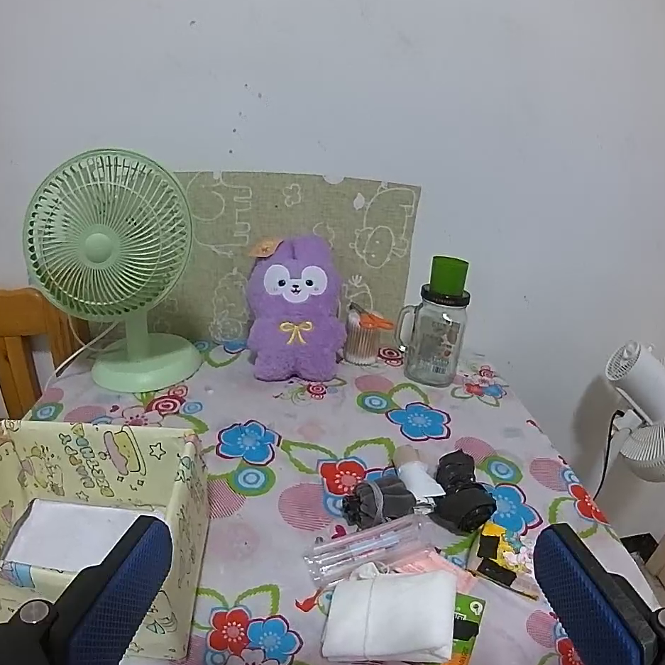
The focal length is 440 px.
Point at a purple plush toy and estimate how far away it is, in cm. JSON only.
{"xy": [296, 284], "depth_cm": 59.9}
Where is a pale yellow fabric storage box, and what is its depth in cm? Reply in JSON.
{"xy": [150, 470], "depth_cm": 32.9}
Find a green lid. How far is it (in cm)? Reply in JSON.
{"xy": [450, 272], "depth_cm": 57.2}
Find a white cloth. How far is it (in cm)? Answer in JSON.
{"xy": [394, 618], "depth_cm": 25.9}
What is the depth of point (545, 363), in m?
0.814
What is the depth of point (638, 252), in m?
0.712
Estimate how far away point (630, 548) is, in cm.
123.6
